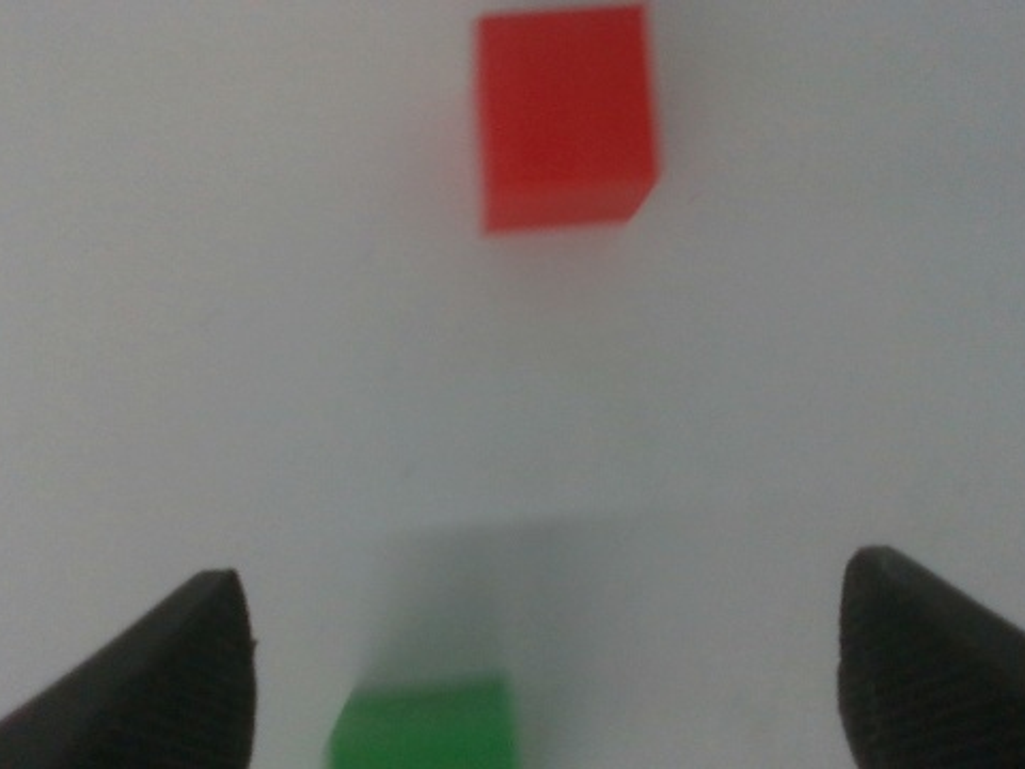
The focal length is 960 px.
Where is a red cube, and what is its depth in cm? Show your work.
Position in the image: (566, 112)
Opposite edges: (477, 125), (654, 111)
Span in pixels = sqrt((654 - 477)^2 + (125 - 111)^2) = 178 px
True span: about 5.0 cm
Depth = focal length * true span / span in pixels = 960 * 5.0 / 178 = 27.0 cm
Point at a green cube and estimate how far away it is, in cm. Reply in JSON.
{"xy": [421, 723], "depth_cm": 27.7}
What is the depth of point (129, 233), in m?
0.317
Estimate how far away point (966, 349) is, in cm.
32.9
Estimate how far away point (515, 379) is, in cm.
32.1
